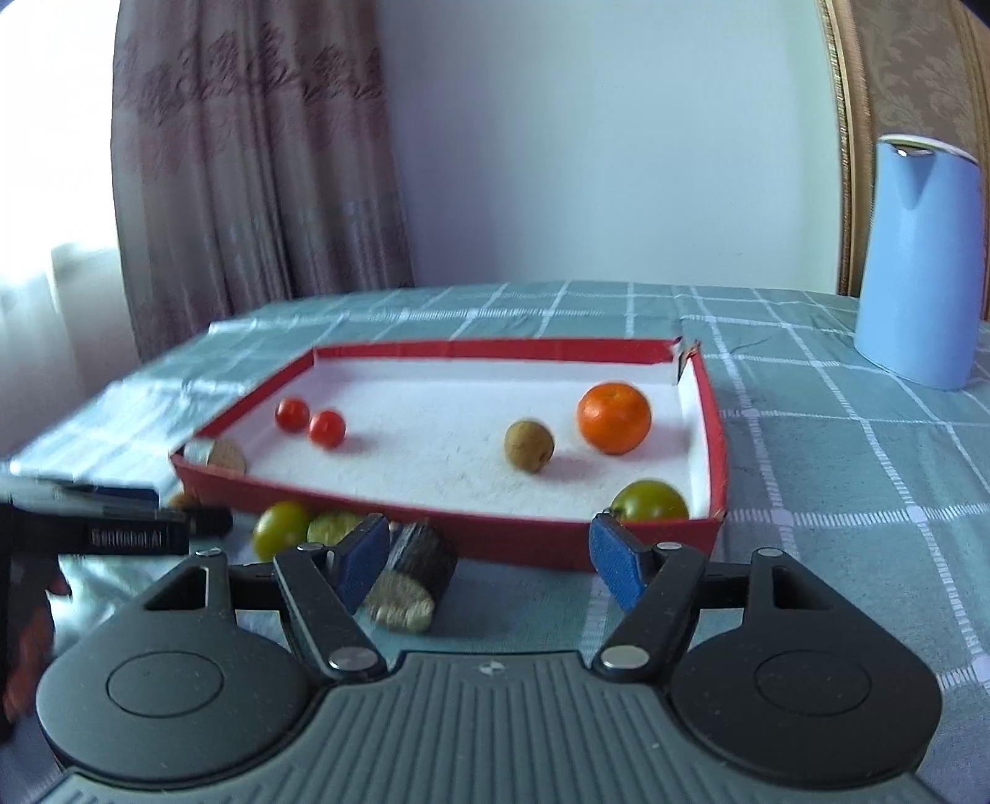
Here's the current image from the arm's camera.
Grasp planning: width of the brown fruit seen at (527, 439)?
a: 0.08 metres b: 0.03 metres c: 0.05 metres d: 0.13 metres
b
Which has the larger depth value, the shallow red-rimmed white box seen at (427, 411) or the green tomato seen at (644, 501)?
a: the green tomato b: the shallow red-rimmed white box
b
